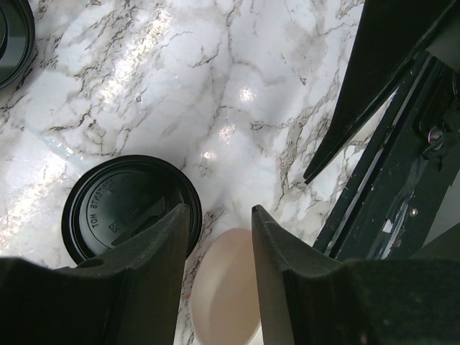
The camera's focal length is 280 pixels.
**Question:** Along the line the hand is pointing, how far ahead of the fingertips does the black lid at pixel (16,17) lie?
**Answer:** 10.2 cm.

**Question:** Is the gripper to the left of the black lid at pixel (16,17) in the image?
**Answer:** No.

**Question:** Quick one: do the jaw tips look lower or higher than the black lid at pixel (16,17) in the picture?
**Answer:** Lower.

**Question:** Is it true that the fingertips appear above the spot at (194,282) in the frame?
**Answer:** Yes.

